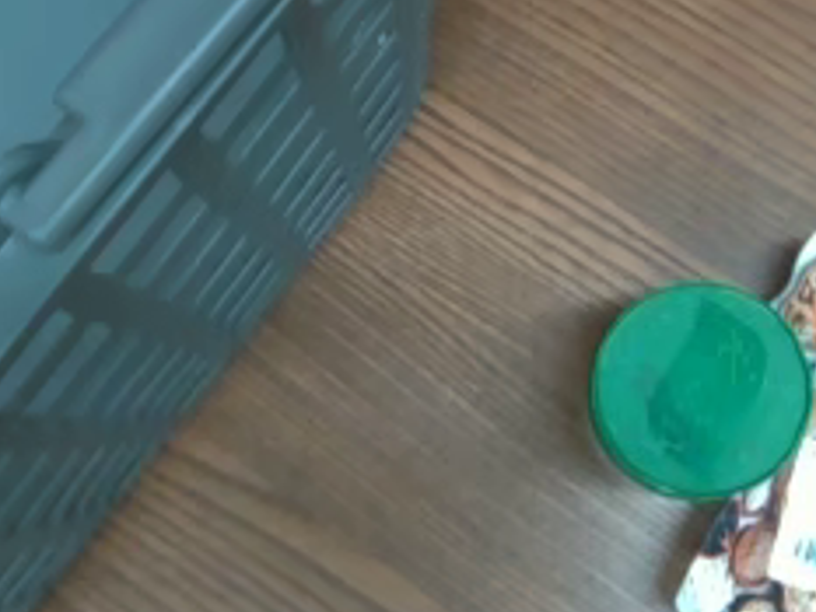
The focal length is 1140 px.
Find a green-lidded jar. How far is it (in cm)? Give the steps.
Position in the image: (705, 368)
Endpoints: (593, 391), (810, 391)
Size in pixels = 810 - 593 = 217 px
Real size: about 6.6 cm
Depth = focal length * real size / size in pixels = 1140 * 6.6 / 217 = 34.7 cm
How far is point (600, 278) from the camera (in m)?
0.44
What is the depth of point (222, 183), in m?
0.26
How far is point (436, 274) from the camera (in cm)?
44.2
